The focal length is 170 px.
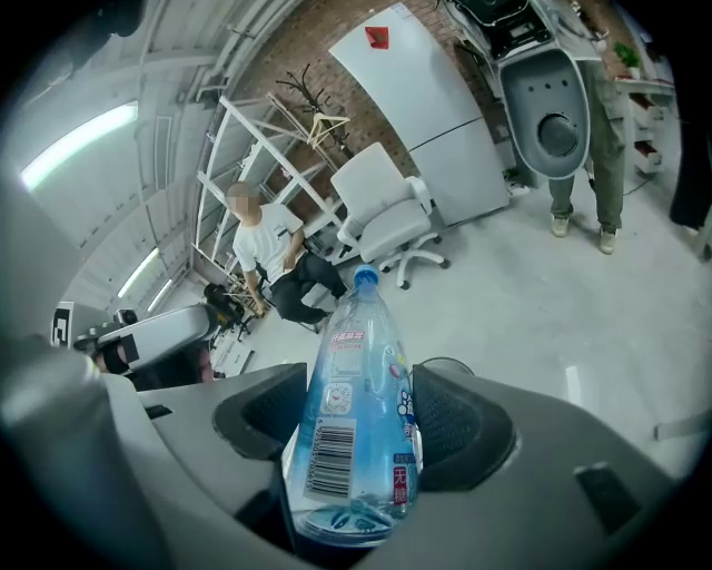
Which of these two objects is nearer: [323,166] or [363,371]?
[363,371]

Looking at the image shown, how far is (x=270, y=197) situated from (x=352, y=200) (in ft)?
4.855

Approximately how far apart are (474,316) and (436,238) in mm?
683

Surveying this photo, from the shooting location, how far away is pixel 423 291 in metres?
1.018

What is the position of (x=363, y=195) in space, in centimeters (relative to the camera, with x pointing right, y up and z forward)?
(4.4, 62.0, 112.3)

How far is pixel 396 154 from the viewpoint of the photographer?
53.25 inches

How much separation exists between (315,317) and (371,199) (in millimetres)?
943

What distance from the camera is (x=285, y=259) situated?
0.989 meters

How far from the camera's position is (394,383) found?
0.272 feet

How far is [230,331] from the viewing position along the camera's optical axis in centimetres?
288.2

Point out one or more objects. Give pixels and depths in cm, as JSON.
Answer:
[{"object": "plastic bottle", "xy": [358, 380], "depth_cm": 8.2}]

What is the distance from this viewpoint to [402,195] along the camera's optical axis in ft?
3.529

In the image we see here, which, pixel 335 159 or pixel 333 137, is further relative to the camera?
pixel 335 159

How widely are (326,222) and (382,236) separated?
668 mm

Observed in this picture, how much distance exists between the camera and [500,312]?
634 millimetres

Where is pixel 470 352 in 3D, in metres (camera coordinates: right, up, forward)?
(0.494, -0.307, 0.626)

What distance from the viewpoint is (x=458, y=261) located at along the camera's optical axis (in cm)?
97.4

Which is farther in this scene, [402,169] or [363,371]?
[402,169]
